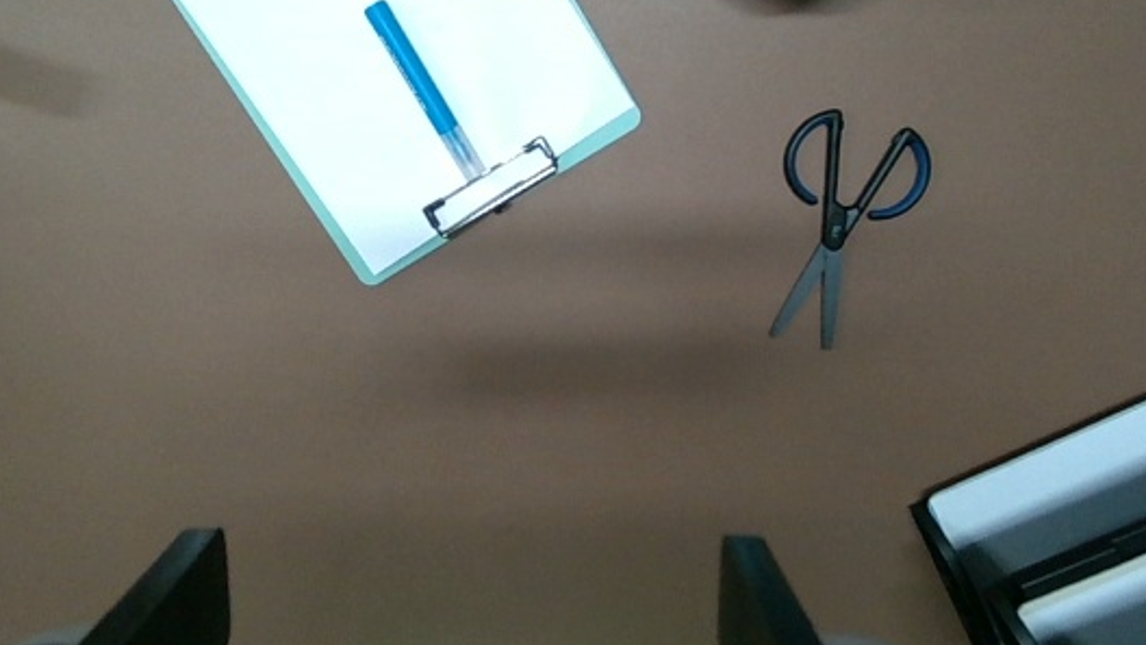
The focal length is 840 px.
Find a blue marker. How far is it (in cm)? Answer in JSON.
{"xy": [380, 14], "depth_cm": 53.2}
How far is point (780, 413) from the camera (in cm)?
60.2
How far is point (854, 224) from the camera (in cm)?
56.9
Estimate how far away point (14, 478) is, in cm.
61.8
